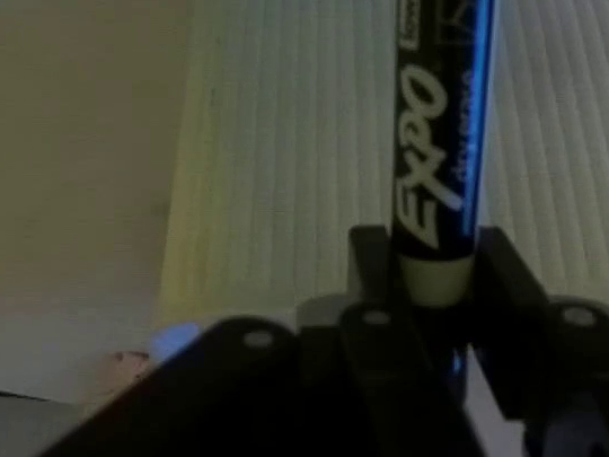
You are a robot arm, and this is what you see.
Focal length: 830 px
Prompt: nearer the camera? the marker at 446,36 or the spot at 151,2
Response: The marker at 446,36

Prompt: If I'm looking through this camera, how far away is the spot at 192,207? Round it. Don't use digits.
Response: Nine inches

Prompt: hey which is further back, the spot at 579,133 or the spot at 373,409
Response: The spot at 579,133

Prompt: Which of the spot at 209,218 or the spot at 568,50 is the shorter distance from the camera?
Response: The spot at 209,218

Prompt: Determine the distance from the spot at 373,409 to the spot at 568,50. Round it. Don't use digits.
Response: Eight inches

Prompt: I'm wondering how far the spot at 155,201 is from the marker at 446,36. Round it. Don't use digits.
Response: Sixteen inches

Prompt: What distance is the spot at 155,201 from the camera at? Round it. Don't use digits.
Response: Twenty inches

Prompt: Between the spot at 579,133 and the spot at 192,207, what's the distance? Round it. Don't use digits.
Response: Five inches

